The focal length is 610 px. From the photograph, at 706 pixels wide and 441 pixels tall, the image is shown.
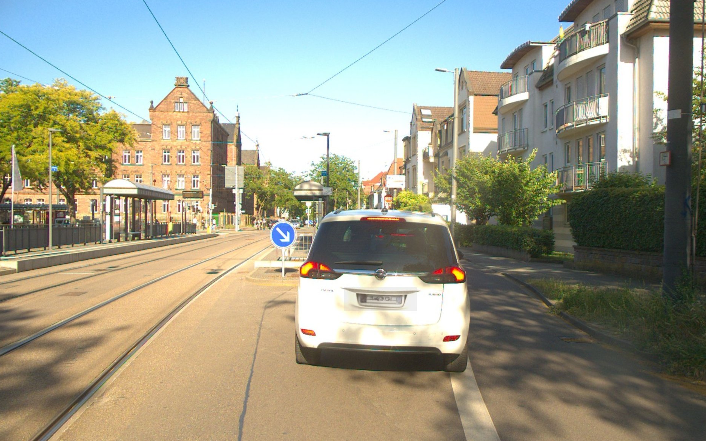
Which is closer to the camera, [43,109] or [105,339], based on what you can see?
[105,339]

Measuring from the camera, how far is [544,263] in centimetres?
2208

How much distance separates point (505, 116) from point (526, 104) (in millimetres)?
3925

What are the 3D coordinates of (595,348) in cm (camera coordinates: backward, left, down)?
(-779, -310, 156)

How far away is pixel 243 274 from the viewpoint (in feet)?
56.1

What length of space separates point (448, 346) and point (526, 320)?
4800 mm

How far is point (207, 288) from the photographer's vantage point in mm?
13710

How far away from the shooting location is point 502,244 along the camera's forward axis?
1044 inches

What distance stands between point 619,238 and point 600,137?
11.4m

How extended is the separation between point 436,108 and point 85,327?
63.7 m

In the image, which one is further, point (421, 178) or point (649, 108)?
point (421, 178)

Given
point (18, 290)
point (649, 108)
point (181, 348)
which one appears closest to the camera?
point (181, 348)

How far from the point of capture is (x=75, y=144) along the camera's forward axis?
55519 millimetres

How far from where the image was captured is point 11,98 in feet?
172

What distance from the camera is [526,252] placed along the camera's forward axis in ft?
77.9

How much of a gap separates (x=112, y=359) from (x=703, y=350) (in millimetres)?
6300

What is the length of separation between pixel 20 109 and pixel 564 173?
4551cm

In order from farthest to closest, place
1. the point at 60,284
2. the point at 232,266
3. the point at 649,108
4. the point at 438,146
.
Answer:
the point at 438,146, the point at 649,108, the point at 232,266, the point at 60,284

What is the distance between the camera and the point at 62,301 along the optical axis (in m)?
11.5

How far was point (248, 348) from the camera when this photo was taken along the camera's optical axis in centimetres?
730

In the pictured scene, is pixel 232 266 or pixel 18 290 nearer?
pixel 18 290

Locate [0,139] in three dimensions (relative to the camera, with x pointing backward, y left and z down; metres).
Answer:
(-52.28, 30.04, -6.56)

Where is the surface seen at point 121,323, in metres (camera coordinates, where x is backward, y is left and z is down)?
(-9.15, 3.46, 1.47)
